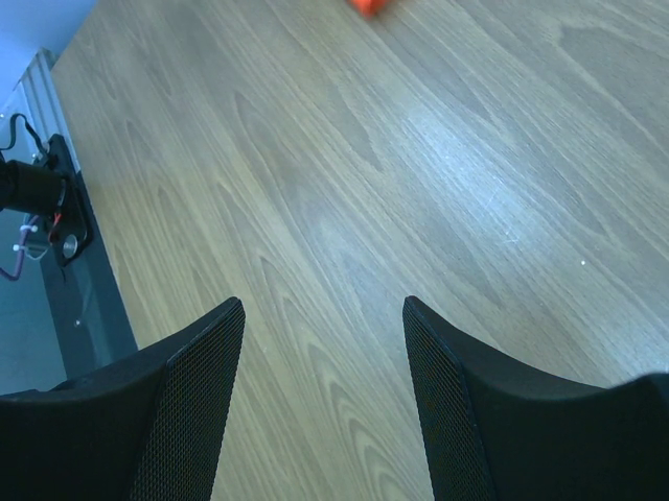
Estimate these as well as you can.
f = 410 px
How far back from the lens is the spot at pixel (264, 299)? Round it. From the lens, the spot at pixel (264, 299) is about 36 cm away.
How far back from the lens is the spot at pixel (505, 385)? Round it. From the lens, the spot at pixel (505, 385) is about 7 cm away.
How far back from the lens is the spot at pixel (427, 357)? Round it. From the lens, the spot at pixel (427, 357) is about 11 cm away.
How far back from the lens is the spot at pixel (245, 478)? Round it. From the lens, the spot at pixel (245, 478) is about 34 cm away.
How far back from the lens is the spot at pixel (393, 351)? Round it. From the lens, the spot at pixel (393, 351) is about 29 cm away.
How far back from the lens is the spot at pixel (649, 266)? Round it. From the lens, the spot at pixel (649, 266) is about 23 cm away.
